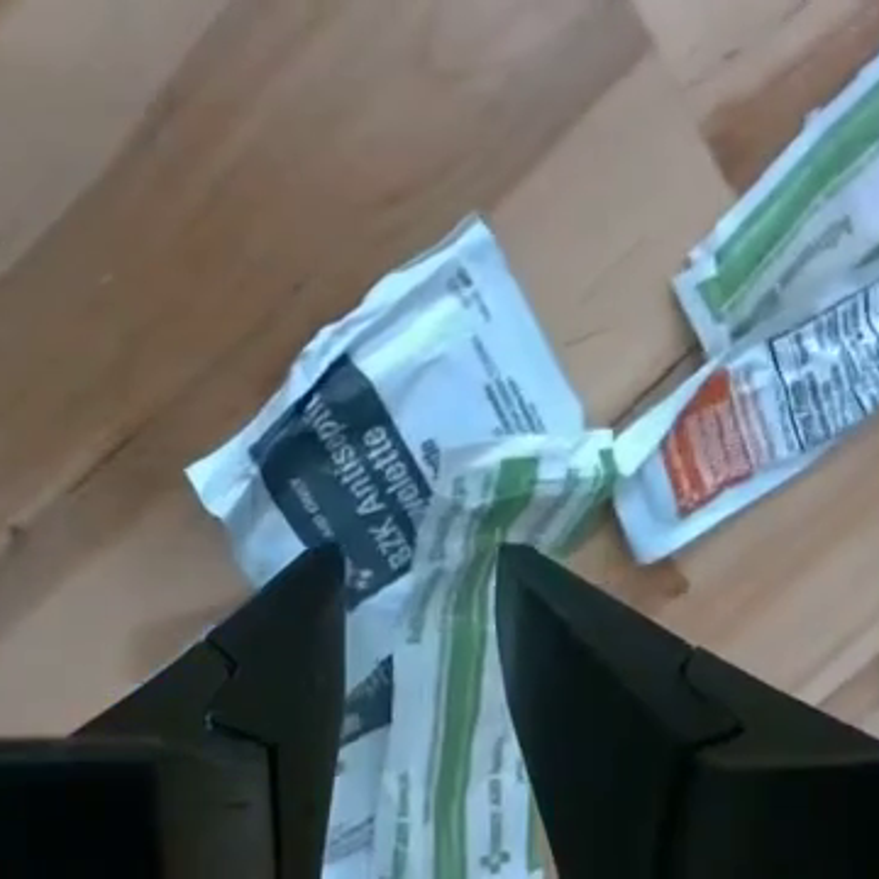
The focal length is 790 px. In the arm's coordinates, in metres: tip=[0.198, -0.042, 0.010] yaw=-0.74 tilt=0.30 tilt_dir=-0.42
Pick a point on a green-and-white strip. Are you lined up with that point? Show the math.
Green-and-white strip: at (450, 609)
Where the gripper would land: (408, 574)
Error right in the image ≈ 0.007 m
Error up in the image ≈ -0.007 m
Image right, in the arm's axes = (cos(yaw), sin(yaw)) = (cos(-0.74), sin(-0.74)) = (0.738, -0.674)
Image up, in the arm's axes = (-sin(yaw), cos(yaw)) = (0.674, 0.738)
Move = error right × image right + error up × image up = 0.007 × (0.738, -0.674) + (-0.007) × (0.674, 0.738) = (0.000, -0.010) m
Goal = tip + move = (0.198, -0.042) + (0.000, -0.010) = (0.198, -0.052) m
Length of the move = √(0.000² + (-0.010)²) = 0.010 m
Lined up (within 0.02 m)? 0.010 < 0.02, so yes
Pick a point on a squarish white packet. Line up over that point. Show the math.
Squarish white packet: at (389, 440)
Where the gripper would land: (408, 574)
Error right in the image ≈ -0.003 m
Error up in the image ≈ 0.019 m
Image right, in the arm's axes = (cos(yaw), sin(yaw)) = (cos(-0.74), sin(-0.74)) = (0.738, -0.674)
Image up, in the arm's axes = (-sin(yaw), cos(yaw)) = (0.674, 0.738)
Move = error right × image right + error up × image up = -0.003 × (0.738, -0.674) + 0.019 × (0.674, 0.738) = (0.011, 0.016) m
Goal = tip + move = (0.198, -0.042) + (0.011, 0.016) = (0.209, -0.026) m
Length of the move = √(0.011² + 0.016²) = 0.019 m
Lined up already (within 0.02 m)? 0.019 < 0.02, so yes
